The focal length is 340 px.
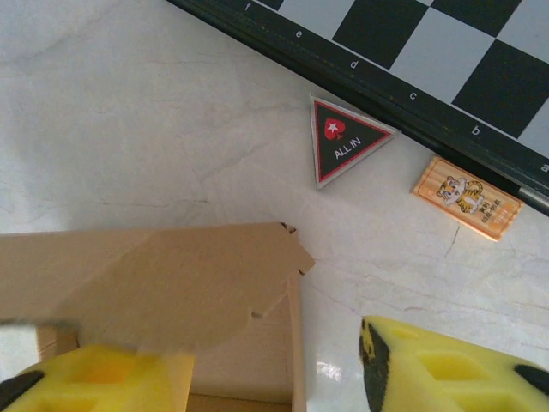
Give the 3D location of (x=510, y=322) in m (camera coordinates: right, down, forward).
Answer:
(0.159, 0.076, 0.221)

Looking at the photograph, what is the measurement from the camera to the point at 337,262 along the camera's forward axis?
0.248m

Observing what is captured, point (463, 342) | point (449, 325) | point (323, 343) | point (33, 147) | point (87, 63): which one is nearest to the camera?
point (463, 342)

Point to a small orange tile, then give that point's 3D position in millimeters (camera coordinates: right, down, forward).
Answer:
(467, 208), at (124, 1, 212)

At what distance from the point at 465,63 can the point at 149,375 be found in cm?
21.0

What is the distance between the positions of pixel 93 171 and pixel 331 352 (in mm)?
253

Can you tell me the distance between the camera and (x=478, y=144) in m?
0.186

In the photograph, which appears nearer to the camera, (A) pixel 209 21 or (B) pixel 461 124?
(B) pixel 461 124

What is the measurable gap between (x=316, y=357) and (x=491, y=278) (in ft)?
0.443

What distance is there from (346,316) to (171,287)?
0.200 m

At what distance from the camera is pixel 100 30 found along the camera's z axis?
29.0cm

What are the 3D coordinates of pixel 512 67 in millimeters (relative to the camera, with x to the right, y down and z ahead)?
(130, -75, 179)

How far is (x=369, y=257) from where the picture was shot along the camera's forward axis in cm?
24.2

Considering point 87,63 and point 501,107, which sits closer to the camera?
point 501,107

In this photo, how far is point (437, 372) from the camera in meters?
0.071

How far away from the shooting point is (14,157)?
1.057 feet

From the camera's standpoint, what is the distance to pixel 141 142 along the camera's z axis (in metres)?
0.286

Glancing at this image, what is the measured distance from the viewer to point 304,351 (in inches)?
10.16
